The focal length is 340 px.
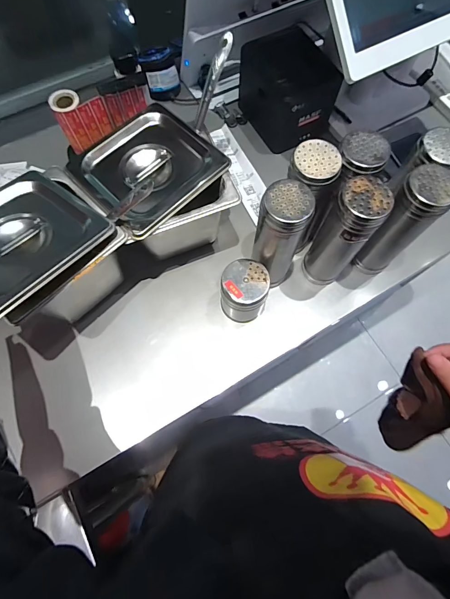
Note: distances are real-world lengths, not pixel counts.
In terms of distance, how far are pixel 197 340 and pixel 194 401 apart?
93mm

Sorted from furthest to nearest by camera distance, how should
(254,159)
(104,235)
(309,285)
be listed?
(254,159) > (309,285) > (104,235)

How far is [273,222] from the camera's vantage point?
1.320 feet

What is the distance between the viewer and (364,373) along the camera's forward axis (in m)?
1.396

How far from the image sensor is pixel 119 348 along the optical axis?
1.776 feet

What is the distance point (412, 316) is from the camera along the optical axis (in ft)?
4.836

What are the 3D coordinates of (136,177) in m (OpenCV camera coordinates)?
(-0.122, -0.170, 0.472)

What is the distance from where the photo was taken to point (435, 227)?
1.123m

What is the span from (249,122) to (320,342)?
0.950m

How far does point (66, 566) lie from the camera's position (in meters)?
0.216

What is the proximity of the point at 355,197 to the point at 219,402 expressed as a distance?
3.091 feet

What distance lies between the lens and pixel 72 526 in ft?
1.680

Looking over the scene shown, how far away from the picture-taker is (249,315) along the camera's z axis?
556mm

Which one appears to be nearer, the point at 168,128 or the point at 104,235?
the point at 104,235

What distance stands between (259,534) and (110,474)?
3.814 feet

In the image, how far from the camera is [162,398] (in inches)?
21.00

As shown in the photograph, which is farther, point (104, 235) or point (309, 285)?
point (309, 285)

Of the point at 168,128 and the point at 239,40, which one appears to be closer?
the point at 168,128

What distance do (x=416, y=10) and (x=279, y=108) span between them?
228 mm

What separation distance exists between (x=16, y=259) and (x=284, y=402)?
1.119 meters

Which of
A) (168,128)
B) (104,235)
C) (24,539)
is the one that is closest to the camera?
(24,539)

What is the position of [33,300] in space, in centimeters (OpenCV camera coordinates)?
(-22.7, 0.1, 40.9)

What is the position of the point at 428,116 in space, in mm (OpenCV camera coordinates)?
(422, -380, 696)
